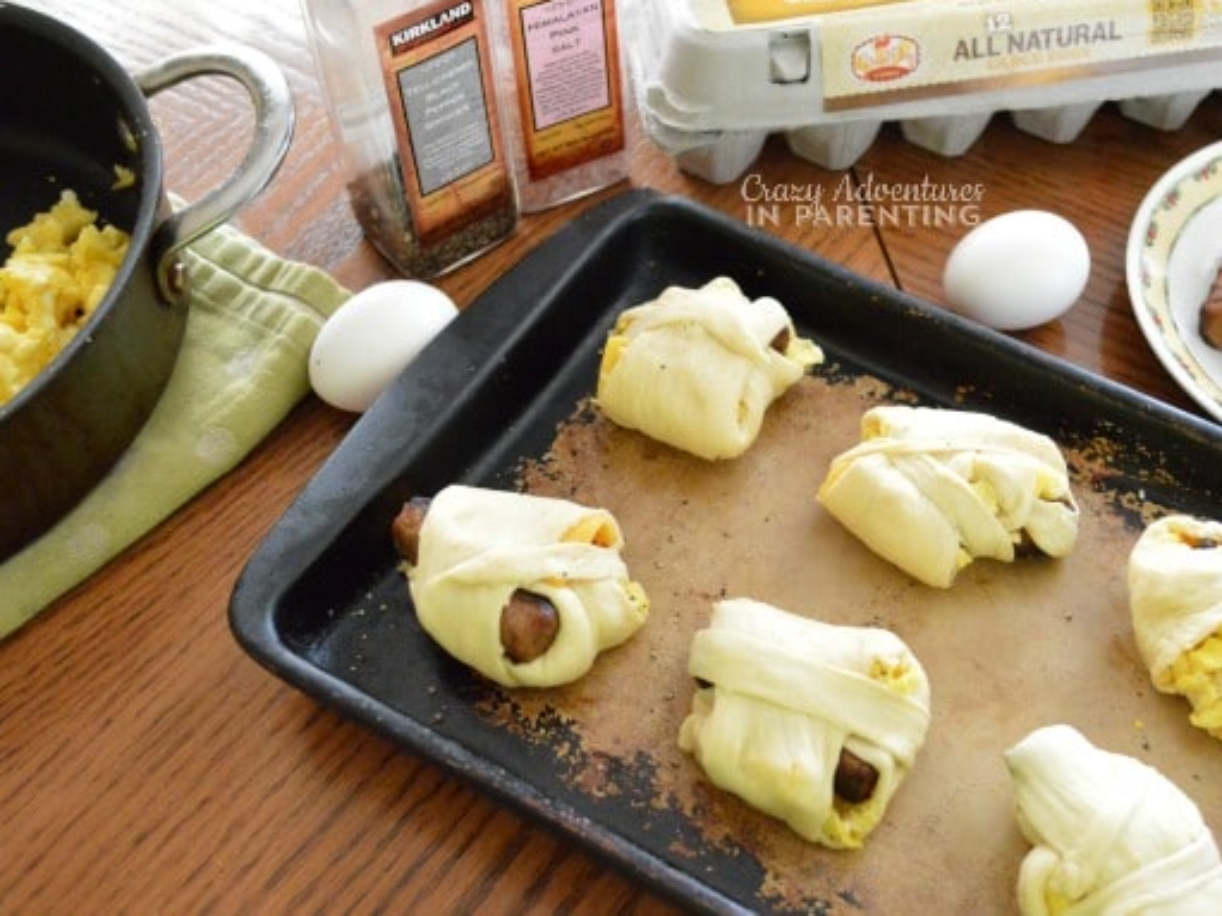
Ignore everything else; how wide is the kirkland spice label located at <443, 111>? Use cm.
3.7
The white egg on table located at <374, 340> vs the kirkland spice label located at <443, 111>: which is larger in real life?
kirkland spice label
